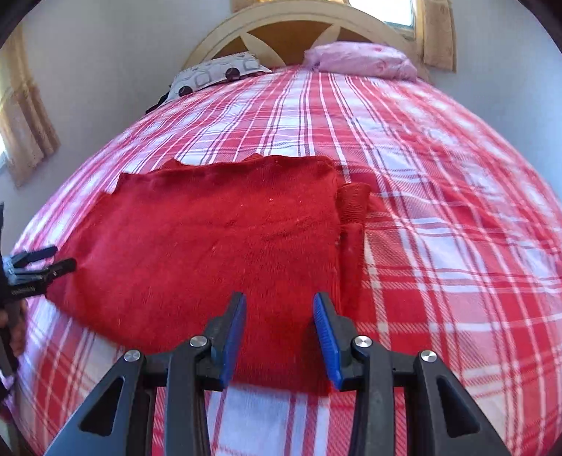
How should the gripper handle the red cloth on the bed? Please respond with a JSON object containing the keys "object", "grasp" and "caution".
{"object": "red cloth", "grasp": "Pinch a free edge of the fabric between the fingertips and lift it gently.", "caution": "Avoid catching the plaid sheet underneath."}
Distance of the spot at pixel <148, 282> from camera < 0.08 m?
No
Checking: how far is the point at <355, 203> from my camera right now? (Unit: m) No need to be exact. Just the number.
0.21
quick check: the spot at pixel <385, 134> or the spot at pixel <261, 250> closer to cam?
spot at pixel <261, 250>
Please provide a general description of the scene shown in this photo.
The photo shows a bedroom in which a red piece of fabric lies spread on a bed covered with a red and white plaid sheet. Two pillows rest near a curved headboard, and curtains are visible at the edges of the room. Black gripper jaws with blue tips extend into the foreground, and part of another black device appears at the left edge.
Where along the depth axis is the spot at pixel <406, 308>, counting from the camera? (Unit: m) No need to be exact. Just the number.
0.14
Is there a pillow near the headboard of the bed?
Yes, there is a pillow near the headboard.
